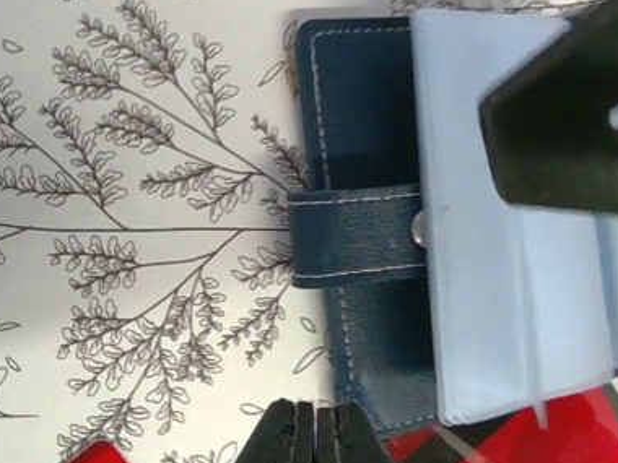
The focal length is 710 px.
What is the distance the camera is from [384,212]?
0.16 metres

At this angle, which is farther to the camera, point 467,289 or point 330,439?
point 467,289

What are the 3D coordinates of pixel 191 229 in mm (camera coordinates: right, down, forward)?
(-27, -1, 165)

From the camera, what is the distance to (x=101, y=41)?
158mm

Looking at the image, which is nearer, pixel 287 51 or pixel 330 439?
pixel 330 439

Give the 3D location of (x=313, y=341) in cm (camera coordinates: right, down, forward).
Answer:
(0.1, 2.7, 17.5)

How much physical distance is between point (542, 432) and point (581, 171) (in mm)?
132

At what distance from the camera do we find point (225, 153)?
16.7 cm

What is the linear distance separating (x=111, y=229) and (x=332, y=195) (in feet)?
0.17

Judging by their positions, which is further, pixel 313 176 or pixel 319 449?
pixel 313 176

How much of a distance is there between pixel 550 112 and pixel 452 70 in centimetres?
8.3

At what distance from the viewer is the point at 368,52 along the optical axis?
17.3 centimetres

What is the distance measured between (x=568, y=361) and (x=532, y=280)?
0.02 metres

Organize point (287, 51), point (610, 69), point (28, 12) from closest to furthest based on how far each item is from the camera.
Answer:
point (610, 69) < point (28, 12) < point (287, 51)

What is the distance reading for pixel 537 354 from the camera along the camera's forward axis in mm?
174

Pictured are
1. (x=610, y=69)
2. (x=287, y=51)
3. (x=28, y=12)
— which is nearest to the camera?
(x=610, y=69)

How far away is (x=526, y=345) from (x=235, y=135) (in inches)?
3.40

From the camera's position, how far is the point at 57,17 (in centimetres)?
15.4

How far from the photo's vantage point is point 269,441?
0.08 meters

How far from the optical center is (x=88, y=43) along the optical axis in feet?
0.51

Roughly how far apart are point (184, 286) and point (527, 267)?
8.3 centimetres

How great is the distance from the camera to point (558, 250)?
0.18 meters

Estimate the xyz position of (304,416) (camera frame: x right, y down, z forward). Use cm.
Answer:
(-0.1, 2.3, 8.8)
